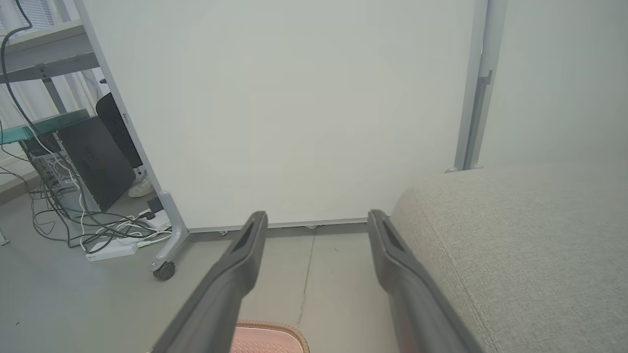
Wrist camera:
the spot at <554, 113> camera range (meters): 0.667
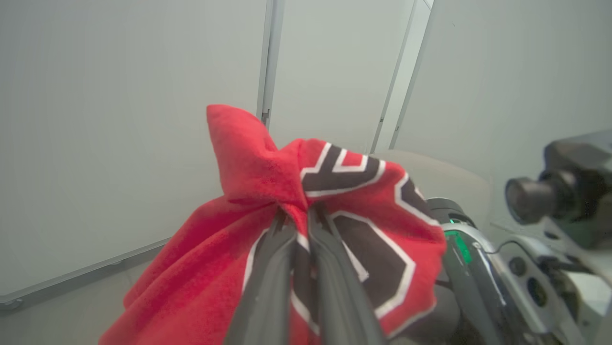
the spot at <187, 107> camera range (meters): 0.658
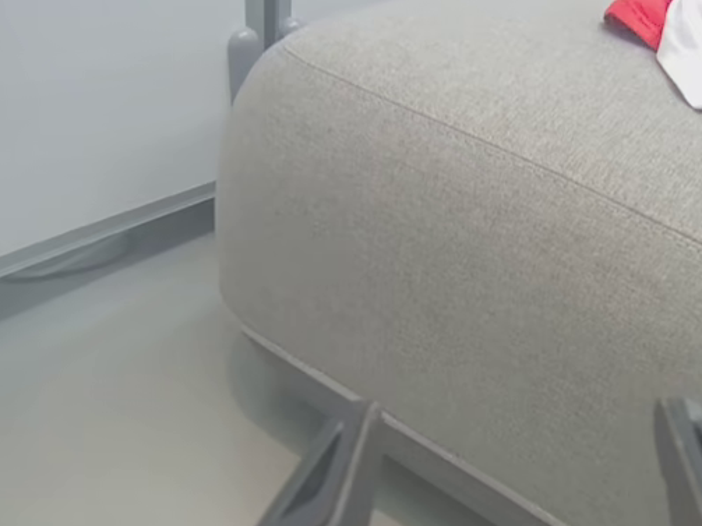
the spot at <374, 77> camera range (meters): 0.456
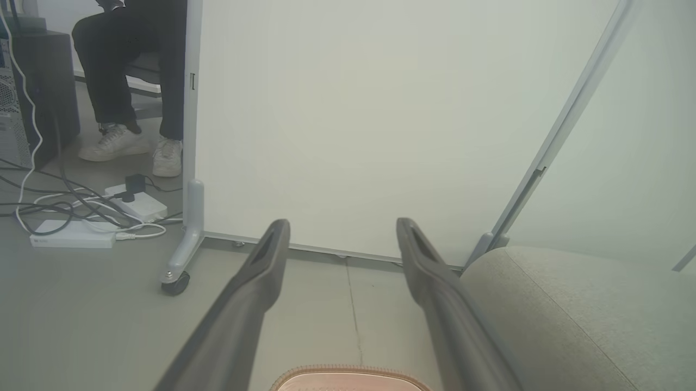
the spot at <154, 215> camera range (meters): 0.888
